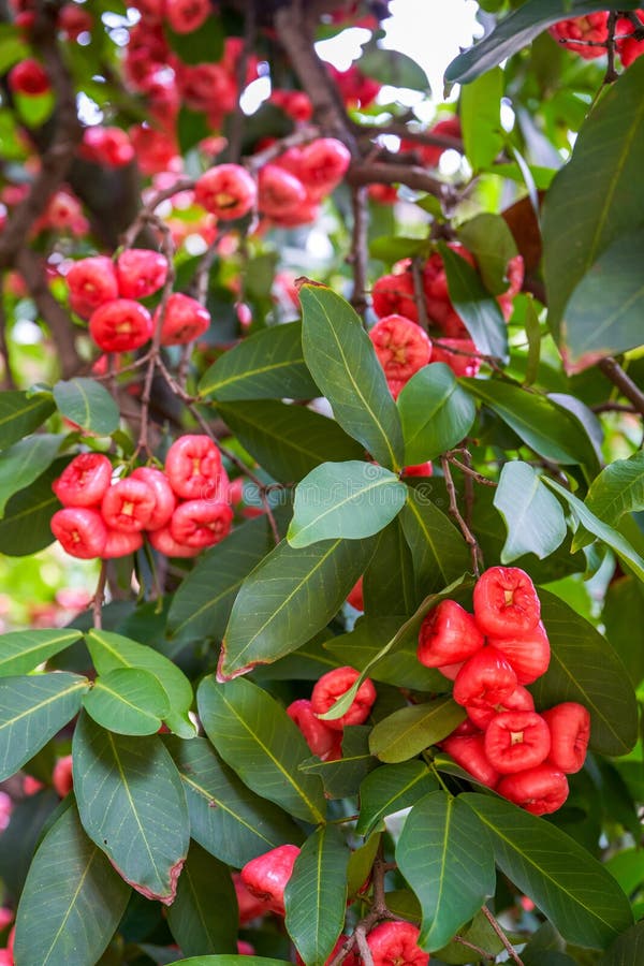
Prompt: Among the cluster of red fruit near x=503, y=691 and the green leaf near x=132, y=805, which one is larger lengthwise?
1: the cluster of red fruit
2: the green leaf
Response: 1

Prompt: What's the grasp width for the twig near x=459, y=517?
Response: 0.5 cm

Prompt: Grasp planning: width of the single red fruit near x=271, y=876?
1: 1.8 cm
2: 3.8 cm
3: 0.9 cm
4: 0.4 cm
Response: 2

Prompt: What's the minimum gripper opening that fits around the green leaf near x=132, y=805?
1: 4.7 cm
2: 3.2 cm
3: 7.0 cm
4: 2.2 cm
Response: 3

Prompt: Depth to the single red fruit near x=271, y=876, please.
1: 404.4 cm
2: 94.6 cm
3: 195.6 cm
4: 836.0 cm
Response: 2

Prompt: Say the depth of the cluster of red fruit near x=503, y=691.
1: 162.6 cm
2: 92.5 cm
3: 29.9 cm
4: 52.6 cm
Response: 2

